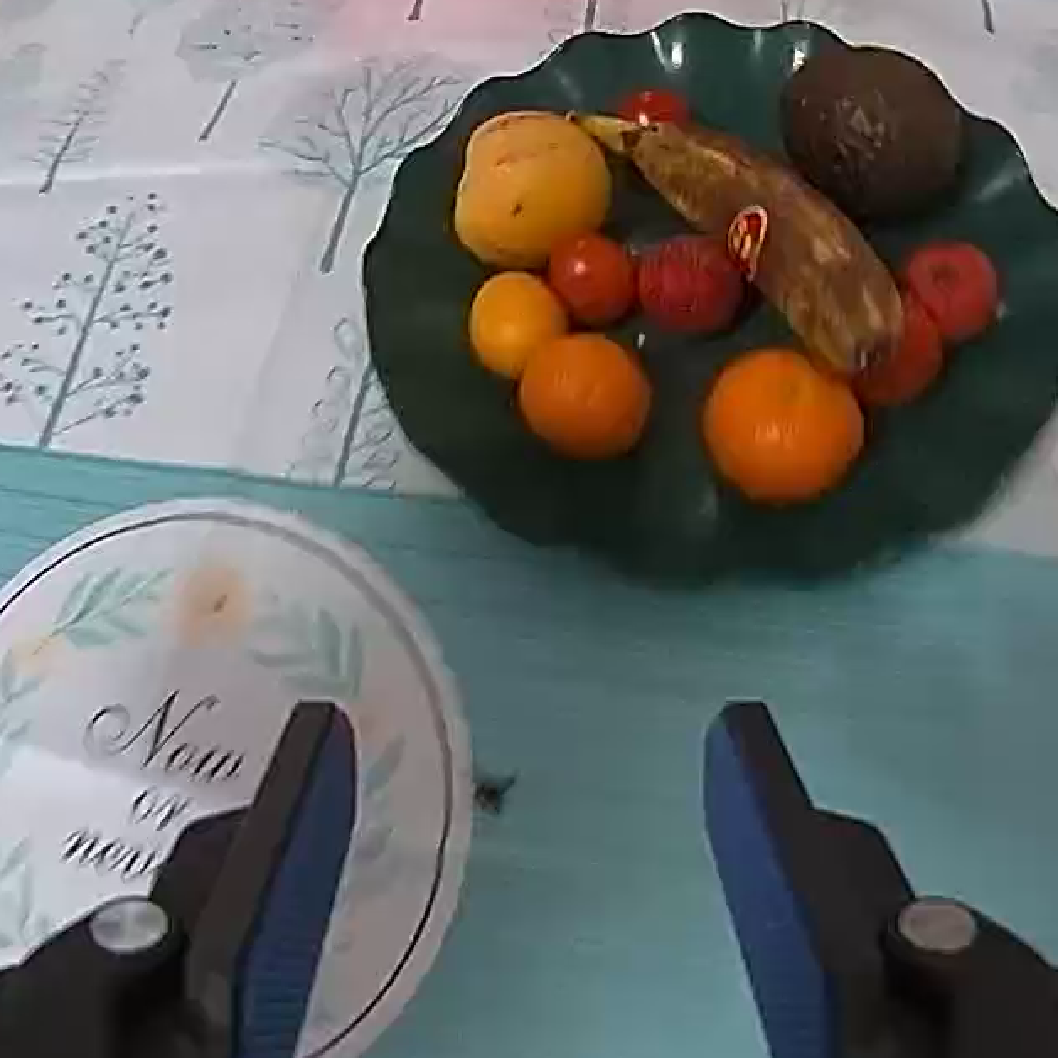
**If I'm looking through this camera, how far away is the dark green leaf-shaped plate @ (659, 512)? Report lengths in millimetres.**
308 millimetres.

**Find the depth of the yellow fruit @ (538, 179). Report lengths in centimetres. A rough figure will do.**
33 centimetres.

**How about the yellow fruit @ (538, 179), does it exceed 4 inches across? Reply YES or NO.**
NO.

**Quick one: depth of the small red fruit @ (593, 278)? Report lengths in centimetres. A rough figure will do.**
33 centimetres.

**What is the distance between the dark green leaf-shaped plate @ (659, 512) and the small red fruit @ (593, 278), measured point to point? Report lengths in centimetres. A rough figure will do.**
8 centimetres.

